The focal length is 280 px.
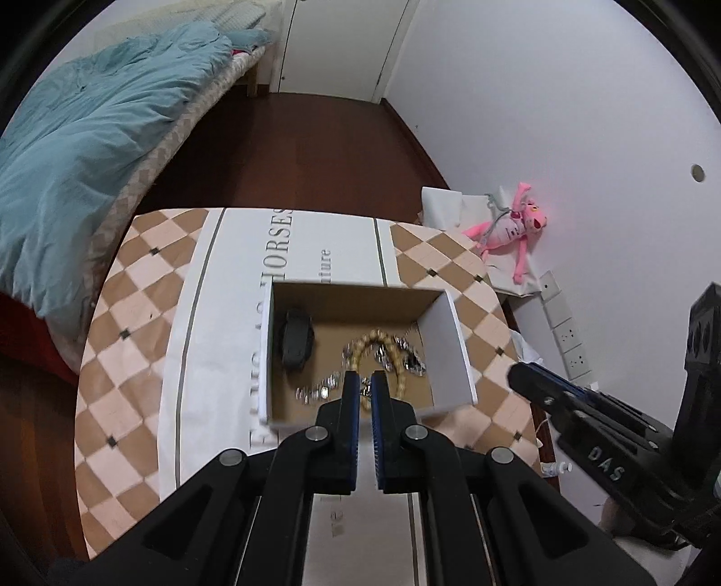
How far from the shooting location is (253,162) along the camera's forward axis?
1097 millimetres

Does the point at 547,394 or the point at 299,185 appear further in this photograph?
the point at 299,185

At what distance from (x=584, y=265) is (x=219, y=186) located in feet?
4.418

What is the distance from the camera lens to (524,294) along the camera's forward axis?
807mm

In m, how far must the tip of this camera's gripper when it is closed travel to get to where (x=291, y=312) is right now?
0.135

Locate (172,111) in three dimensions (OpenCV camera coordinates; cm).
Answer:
(-42.4, -43.6, 39.1)

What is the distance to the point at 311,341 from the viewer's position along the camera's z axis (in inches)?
10.72

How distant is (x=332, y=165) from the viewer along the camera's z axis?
1216 millimetres

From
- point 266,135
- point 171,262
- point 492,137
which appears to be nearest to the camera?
point 171,262

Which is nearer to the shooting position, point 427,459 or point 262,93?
point 427,459

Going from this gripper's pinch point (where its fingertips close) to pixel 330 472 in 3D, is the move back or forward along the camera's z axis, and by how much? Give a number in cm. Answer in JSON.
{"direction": "back", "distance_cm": 6.8}

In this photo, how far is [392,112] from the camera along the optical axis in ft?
5.698

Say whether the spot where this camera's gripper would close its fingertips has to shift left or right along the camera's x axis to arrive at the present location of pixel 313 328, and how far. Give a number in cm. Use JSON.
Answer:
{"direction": "left", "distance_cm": 5.1}

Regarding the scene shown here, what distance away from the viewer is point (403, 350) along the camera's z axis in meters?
0.303

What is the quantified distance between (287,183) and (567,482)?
1.557 m

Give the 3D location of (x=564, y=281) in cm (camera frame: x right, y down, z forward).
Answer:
(61.5, -7.4, 67.4)

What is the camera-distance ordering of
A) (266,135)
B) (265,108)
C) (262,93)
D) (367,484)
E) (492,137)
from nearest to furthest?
1. (367,484)
2. (492,137)
3. (266,135)
4. (265,108)
5. (262,93)

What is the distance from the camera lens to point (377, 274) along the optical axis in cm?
35.3

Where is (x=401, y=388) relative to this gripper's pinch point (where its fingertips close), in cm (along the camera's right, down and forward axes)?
(4.1, 5.1, 14.7)

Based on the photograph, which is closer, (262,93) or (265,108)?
(265,108)

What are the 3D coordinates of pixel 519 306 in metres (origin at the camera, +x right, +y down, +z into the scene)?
(0.558, 0.001, 0.869)

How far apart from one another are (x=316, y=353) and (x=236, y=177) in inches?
42.58

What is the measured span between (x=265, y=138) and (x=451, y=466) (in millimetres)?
1596

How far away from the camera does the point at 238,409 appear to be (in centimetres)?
22.9

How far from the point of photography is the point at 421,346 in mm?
313

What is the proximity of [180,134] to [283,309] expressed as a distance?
0.607 meters

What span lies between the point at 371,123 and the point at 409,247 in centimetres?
169.9
